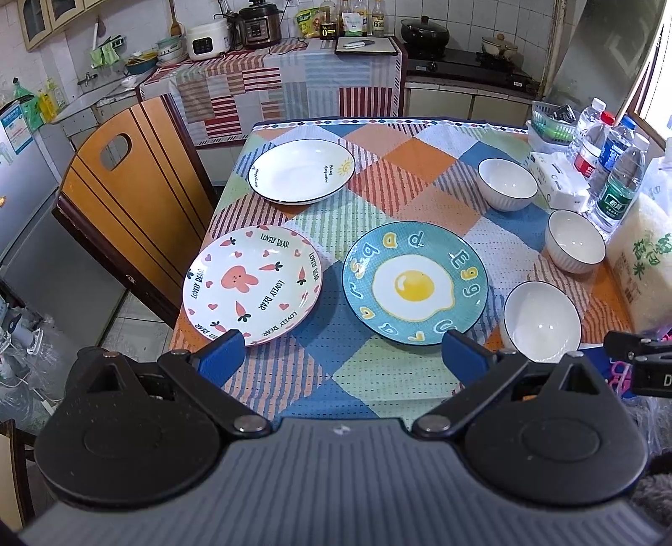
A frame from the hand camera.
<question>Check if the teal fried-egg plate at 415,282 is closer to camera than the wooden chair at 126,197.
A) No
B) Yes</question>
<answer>B)</answer>
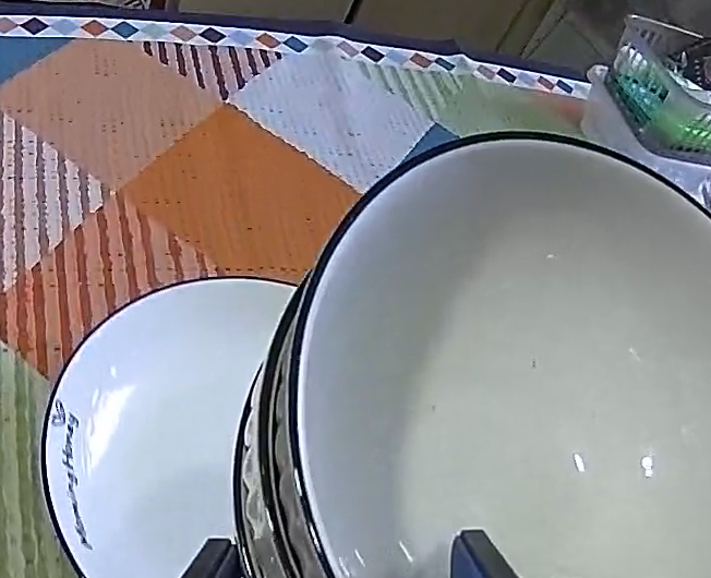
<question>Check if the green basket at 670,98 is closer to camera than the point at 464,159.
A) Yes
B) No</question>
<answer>B)</answer>
